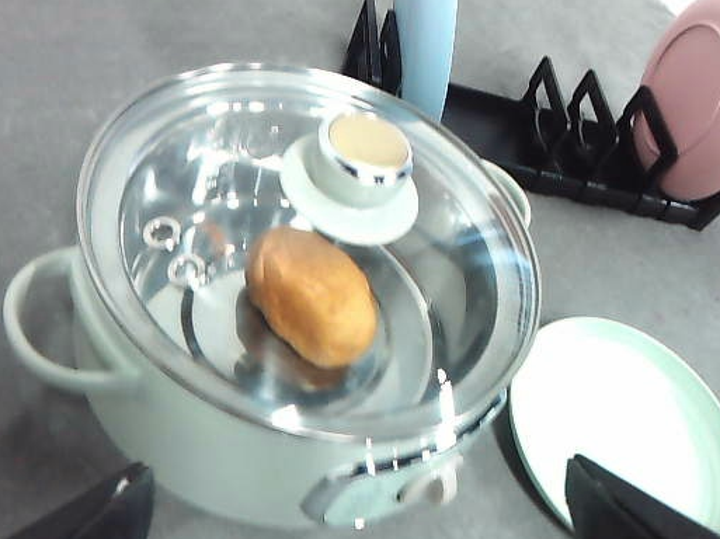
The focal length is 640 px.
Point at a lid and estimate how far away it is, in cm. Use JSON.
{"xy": [215, 160], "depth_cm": 38.6}
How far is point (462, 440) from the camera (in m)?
0.316
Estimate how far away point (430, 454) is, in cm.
30.2
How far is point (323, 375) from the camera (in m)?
0.406
